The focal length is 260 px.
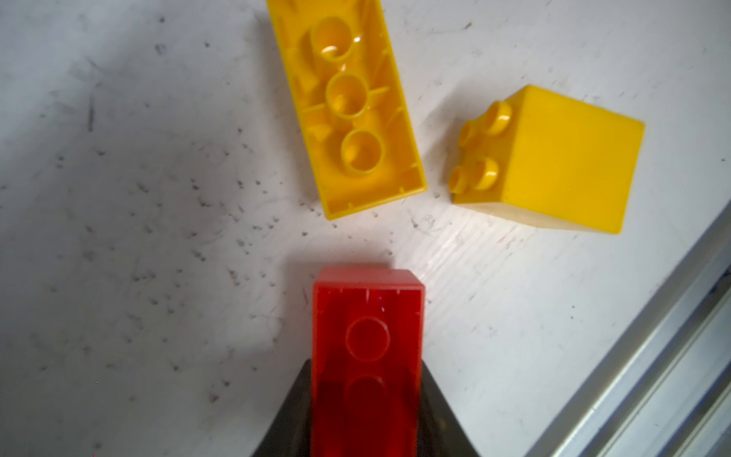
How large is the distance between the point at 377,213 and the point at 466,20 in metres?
0.078

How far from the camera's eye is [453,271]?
10.5 centimetres

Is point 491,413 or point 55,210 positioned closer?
point 55,210

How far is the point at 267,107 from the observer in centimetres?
9.4

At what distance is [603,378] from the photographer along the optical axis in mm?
115

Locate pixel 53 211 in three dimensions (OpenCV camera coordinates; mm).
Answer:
(-108, -5, 89)

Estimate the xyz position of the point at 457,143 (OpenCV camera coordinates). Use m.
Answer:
(0.036, -0.031, 0.102)

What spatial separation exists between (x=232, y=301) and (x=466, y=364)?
0.094 metres

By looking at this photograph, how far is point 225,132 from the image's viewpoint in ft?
0.305

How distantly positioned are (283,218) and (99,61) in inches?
3.13

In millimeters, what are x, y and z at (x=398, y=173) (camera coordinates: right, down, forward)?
(11, -17, 85)

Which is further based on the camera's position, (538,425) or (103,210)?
(538,425)

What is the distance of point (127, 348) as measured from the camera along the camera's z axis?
0.308ft

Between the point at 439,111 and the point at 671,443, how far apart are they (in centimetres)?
17.0

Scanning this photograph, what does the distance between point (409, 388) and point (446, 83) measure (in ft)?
0.330

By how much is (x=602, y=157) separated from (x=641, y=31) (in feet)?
0.267

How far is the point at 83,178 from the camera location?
0.292 feet

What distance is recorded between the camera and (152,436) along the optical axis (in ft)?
0.318

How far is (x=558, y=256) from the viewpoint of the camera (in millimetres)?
109

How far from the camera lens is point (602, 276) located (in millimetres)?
112
